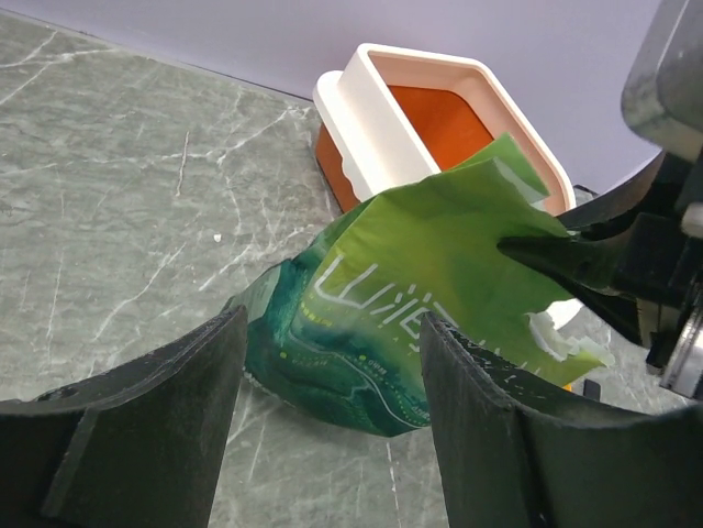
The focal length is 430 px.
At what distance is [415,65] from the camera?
548 mm

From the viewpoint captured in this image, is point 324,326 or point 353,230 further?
point 324,326

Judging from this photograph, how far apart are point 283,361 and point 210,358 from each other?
19.0 centimetres

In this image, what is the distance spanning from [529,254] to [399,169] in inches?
10.87

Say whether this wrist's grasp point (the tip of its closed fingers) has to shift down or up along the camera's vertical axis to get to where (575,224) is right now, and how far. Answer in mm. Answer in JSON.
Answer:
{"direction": "up", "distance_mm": 34}

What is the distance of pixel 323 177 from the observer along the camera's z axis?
23.34 inches

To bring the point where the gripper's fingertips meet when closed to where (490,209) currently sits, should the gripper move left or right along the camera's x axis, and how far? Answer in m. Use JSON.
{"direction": "right", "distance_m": 0.068}

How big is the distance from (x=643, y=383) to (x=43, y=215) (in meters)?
0.827

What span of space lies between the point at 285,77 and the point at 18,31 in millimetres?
326

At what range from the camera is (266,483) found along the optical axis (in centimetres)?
36.9

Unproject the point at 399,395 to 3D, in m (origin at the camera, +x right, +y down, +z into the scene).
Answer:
(0.035, 0.092, 0.309)

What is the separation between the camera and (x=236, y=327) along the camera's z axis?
139 millimetres

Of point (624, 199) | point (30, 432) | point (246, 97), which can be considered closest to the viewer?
point (30, 432)

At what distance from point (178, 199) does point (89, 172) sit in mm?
91

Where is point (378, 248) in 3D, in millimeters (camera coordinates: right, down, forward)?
(15, -10, 231)

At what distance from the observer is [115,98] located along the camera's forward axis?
1.677 feet

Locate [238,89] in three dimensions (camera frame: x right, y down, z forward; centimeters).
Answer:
(-15.9, -25.3, 61.2)

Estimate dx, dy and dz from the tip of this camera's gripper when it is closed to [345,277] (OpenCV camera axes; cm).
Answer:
(0.3, -1.1, 9.6)

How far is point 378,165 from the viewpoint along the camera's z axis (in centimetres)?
46.3

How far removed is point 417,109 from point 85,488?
655mm

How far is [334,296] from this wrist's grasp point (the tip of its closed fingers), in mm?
105

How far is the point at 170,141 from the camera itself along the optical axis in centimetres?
51.3

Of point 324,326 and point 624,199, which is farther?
point 324,326

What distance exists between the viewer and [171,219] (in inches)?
18.14

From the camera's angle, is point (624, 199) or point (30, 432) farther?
point (624, 199)

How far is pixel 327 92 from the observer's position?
19.72 inches

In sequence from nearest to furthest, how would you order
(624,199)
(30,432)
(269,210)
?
(30,432) → (624,199) → (269,210)
